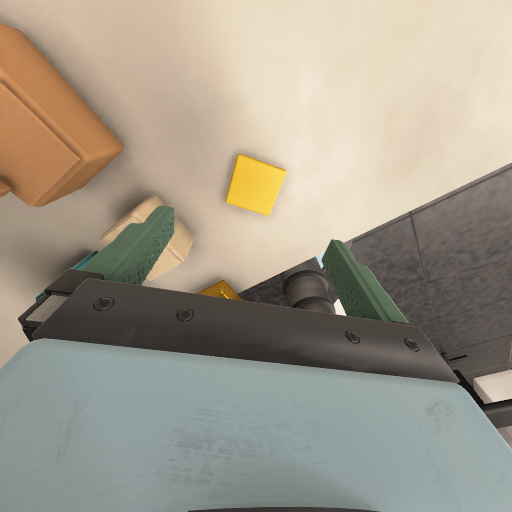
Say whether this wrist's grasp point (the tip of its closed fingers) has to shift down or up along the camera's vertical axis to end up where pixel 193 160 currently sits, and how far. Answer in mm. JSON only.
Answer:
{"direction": "up", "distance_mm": 115}

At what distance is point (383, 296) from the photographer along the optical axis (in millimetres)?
108

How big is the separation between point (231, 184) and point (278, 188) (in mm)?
66

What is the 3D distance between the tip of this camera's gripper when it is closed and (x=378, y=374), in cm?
11.1

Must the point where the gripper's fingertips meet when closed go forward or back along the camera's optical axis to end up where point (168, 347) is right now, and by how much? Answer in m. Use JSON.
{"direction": "back", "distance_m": 0.102}

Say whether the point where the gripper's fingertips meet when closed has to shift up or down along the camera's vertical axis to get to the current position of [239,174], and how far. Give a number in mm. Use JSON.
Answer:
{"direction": "up", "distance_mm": 97}

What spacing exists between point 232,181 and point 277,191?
0.065 m

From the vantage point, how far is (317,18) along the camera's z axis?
212mm

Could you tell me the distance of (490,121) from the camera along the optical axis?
0.264 meters

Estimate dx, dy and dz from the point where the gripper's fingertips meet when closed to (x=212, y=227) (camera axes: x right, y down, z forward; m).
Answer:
(-0.070, -0.032, 0.192)

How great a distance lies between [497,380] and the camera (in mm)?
2321

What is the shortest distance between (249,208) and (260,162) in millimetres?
66

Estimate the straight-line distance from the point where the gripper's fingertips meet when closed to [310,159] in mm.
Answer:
194

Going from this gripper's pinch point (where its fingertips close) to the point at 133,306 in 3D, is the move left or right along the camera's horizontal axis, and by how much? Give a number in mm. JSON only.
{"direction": "left", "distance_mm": 31}

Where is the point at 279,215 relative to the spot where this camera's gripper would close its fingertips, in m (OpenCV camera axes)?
(0.039, -0.050, 0.181)

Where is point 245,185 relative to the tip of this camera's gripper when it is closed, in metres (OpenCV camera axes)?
(-0.013, -0.085, 0.144)

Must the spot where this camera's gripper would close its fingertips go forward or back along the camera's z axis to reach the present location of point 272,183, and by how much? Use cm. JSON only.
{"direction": "forward", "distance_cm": 14.3}

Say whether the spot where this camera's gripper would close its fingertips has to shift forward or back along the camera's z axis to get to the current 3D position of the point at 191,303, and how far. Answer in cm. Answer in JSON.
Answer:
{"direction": "back", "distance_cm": 9.0}

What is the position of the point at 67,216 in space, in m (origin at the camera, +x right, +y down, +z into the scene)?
(-0.295, -0.062, 0.331)

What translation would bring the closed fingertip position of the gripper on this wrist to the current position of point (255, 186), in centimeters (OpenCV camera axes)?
(0.1, -8.3, 14.5)
